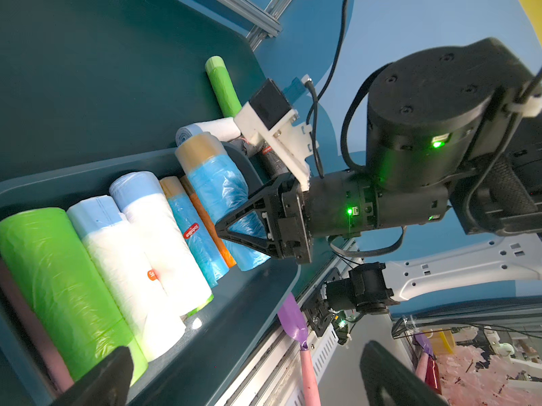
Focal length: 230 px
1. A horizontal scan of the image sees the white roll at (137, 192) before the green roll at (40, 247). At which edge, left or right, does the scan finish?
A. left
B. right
A
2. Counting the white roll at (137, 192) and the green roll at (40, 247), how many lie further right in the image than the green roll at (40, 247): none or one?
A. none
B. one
B
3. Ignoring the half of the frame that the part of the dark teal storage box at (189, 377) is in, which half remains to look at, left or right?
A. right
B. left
A
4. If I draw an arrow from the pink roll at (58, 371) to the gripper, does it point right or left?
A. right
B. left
A
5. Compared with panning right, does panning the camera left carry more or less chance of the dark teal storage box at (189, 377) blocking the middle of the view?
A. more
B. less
A
